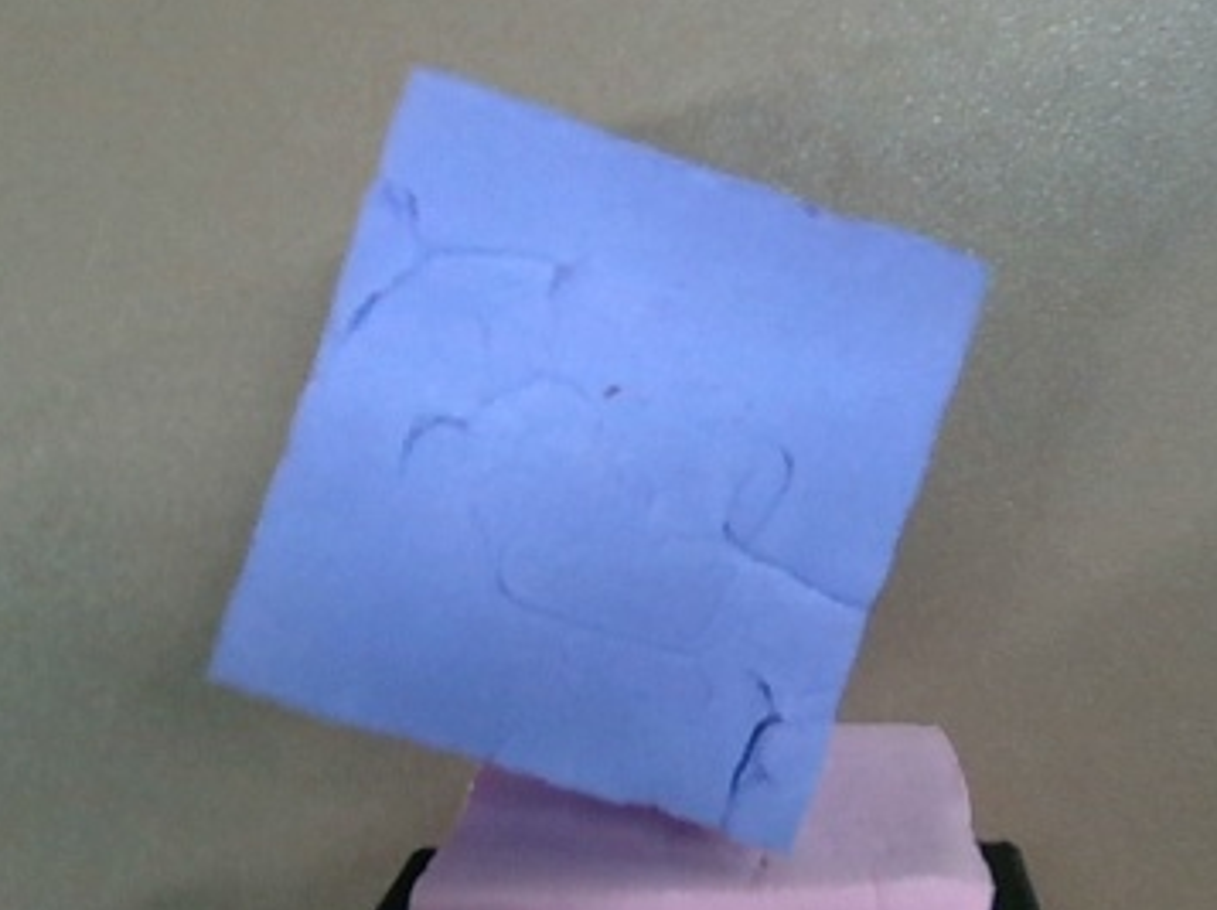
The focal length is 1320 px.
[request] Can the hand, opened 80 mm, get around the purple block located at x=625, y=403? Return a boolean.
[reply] True
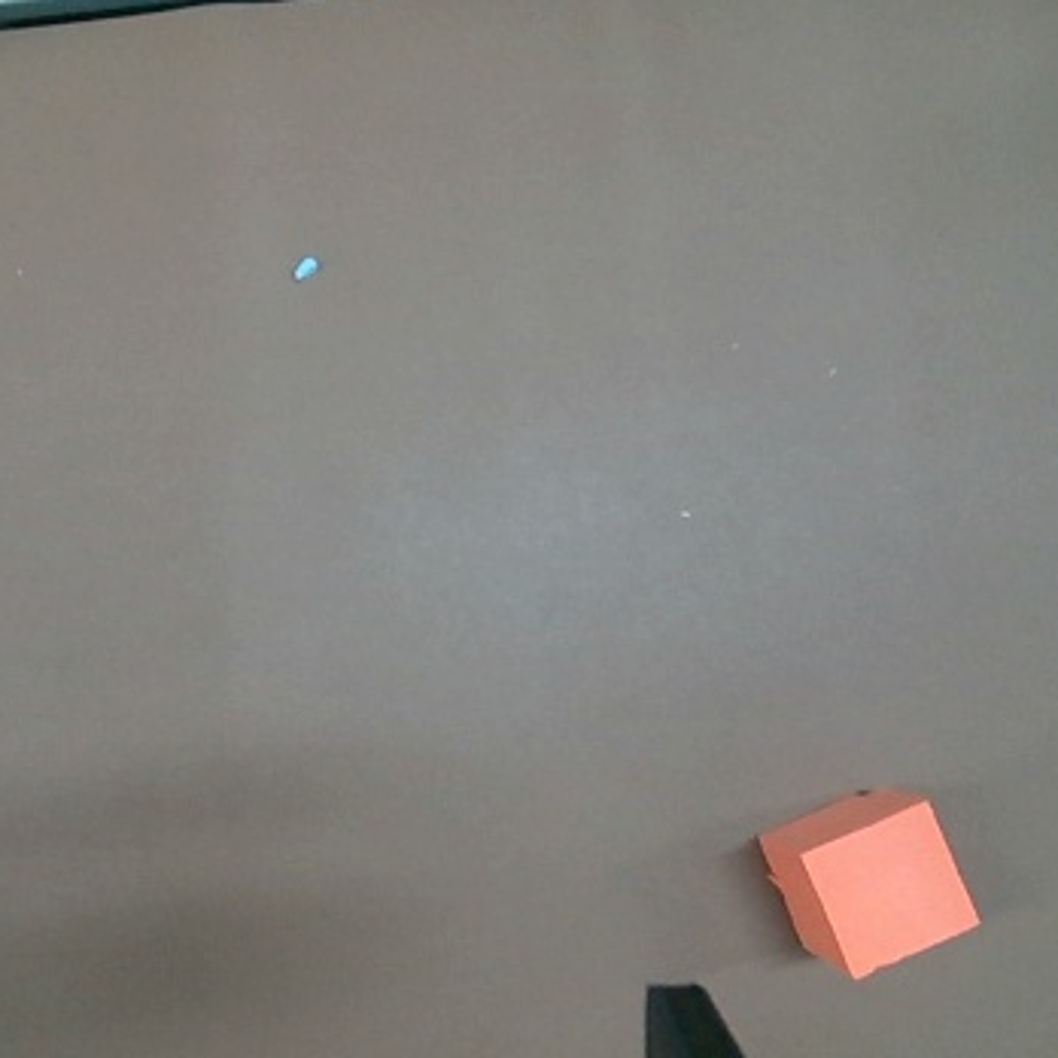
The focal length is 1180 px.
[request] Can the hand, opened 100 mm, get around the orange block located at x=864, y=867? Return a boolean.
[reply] True
